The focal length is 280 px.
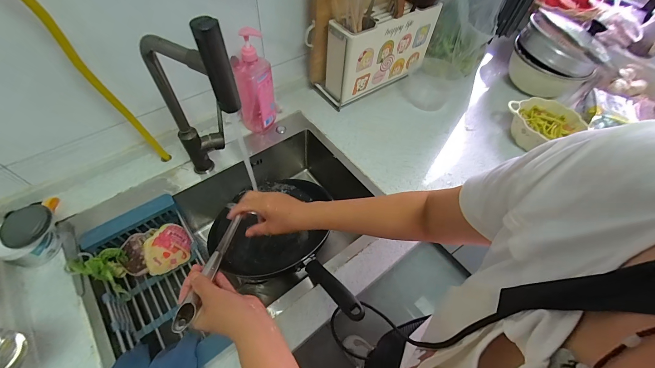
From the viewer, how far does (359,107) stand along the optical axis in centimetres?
88.4

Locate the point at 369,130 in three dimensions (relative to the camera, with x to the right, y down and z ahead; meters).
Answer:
(0.125, -0.162, 0.836)

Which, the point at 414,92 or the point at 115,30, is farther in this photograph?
the point at 414,92

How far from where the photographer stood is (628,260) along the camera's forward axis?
0.546 ft

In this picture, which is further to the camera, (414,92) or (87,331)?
(414,92)

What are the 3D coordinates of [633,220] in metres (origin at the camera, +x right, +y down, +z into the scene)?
(0.190, 0.022, 0.172)

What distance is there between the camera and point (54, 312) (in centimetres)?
51.9

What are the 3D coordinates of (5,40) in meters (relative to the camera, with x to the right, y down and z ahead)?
(-0.534, -0.238, 0.461)

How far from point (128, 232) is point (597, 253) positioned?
2.575 ft

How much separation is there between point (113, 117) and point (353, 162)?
0.57 metres

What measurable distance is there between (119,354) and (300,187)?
540 millimetres

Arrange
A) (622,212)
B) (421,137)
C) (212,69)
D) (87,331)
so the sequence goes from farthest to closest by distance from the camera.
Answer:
(421,137) > (87,331) > (212,69) > (622,212)

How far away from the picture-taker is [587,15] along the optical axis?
3.142ft

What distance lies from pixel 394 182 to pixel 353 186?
113mm

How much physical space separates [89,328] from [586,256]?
0.72 m

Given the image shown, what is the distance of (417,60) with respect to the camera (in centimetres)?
90.1

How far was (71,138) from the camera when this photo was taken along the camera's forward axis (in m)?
0.60

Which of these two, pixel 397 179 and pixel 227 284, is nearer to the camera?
pixel 227 284

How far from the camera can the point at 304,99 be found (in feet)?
2.91

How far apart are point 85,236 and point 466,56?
3.794 feet

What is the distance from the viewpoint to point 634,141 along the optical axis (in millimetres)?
191

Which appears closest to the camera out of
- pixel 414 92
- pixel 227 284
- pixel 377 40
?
pixel 227 284

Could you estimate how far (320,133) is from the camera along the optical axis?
0.82m
